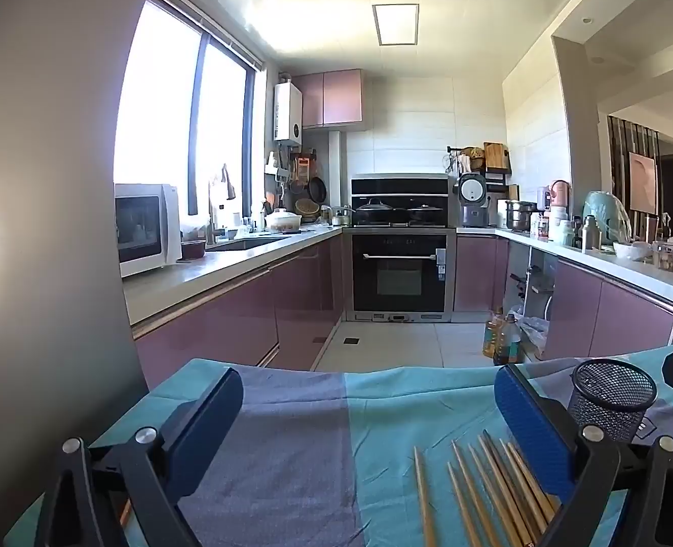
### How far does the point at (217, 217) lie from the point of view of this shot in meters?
approximately 1.53 m

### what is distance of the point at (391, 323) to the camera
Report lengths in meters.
approximately 2.45 m

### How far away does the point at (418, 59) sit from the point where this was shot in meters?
approximately 2.08 m

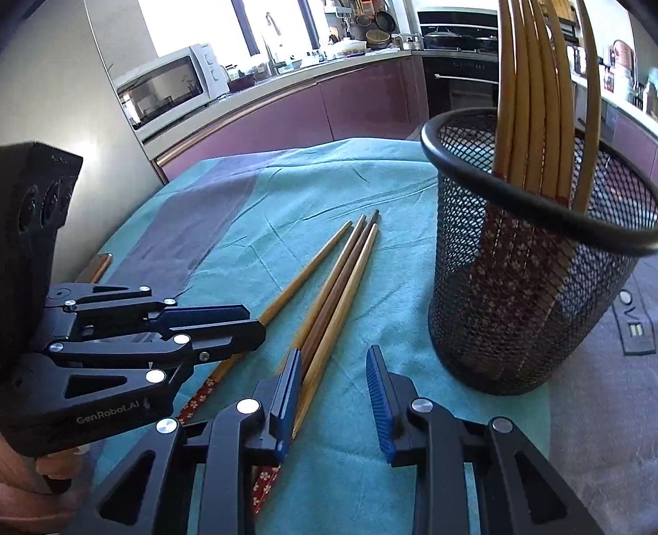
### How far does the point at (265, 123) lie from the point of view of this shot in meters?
approximately 0.74 m

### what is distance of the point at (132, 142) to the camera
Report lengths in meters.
approximately 0.37 m

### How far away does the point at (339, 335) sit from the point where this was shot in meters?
approximately 0.14 m

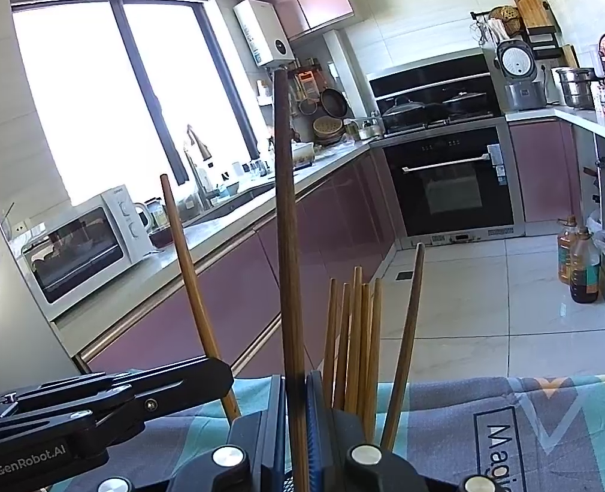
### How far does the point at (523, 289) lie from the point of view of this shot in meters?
approximately 1.55 m

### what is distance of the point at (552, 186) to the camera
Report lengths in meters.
approximately 1.79 m

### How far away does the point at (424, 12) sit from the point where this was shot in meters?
approximately 2.13 m

